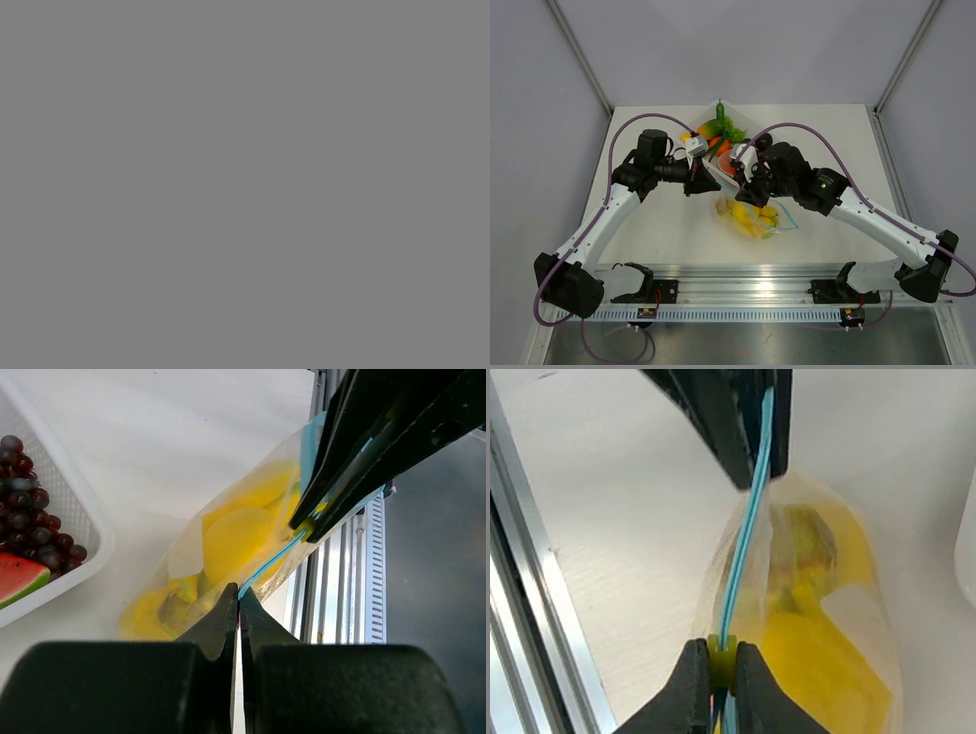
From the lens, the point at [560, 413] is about 0.44 m away.
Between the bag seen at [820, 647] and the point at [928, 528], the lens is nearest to the bag seen at [820, 647].
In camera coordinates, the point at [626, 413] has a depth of 0.44 m.
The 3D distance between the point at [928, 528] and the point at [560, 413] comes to 0.29 m.
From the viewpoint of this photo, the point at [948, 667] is 0.39 m away.
